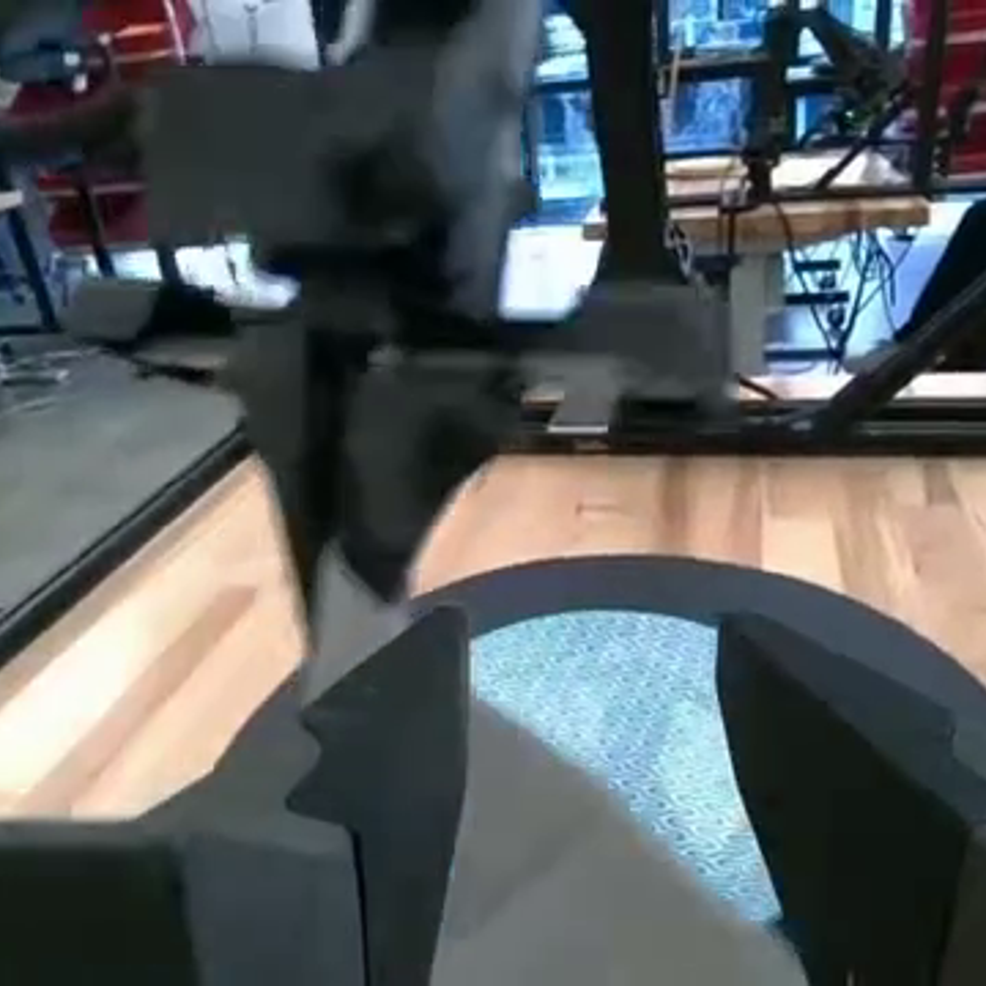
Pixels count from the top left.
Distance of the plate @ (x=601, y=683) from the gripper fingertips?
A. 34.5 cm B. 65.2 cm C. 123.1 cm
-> A
